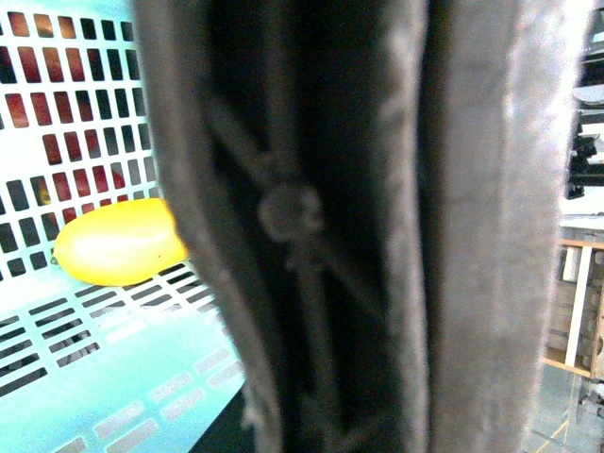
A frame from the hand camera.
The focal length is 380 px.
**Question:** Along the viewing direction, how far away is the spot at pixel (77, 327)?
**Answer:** Roughly 24.7 centimeters

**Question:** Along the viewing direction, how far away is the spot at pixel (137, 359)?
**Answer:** Roughly 22.8 centimeters

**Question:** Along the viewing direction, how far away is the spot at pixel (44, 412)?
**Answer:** Roughly 19.5 centimeters

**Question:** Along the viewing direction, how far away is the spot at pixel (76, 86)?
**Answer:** Roughly 25.4 centimeters

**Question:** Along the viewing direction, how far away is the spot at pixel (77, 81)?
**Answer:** Roughly 25.7 centimeters

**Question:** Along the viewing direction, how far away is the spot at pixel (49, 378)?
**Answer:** Roughly 21.4 centimeters

